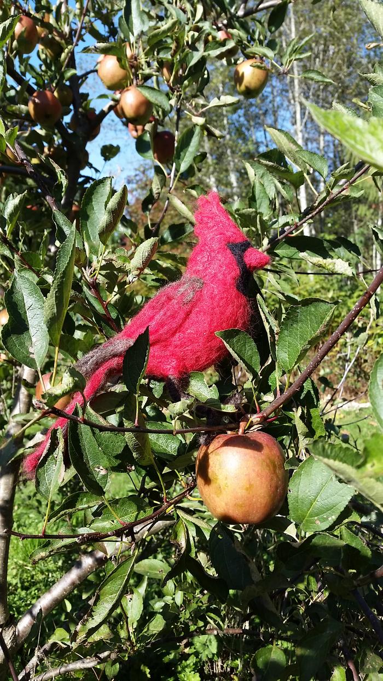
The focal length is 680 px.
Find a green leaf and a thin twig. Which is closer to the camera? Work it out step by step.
Green leaf: pixel (61, 288), depth ~ 49.6 cm
Thin twig: pixel (130, 429), depth ~ 55.4 cm
Depths: 49.6 < 55.4
Closer to the camera: green leaf
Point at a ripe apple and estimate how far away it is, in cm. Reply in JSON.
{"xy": [242, 477], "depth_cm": 55.1}
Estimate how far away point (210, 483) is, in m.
0.57
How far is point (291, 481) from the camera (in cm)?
59.6
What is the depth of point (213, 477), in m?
0.56
